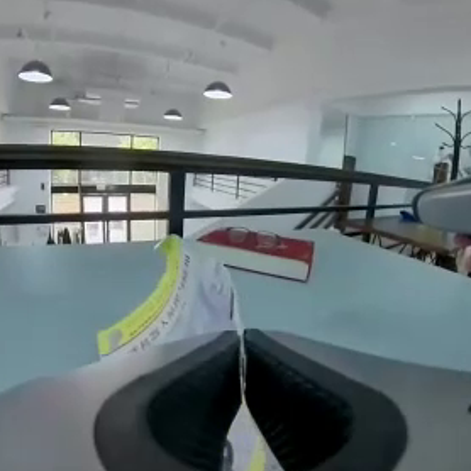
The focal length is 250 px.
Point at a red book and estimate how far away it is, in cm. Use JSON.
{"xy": [287, 260], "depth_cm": 55.6}
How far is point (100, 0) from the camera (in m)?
3.02
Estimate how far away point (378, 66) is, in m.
3.21
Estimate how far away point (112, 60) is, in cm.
481.1
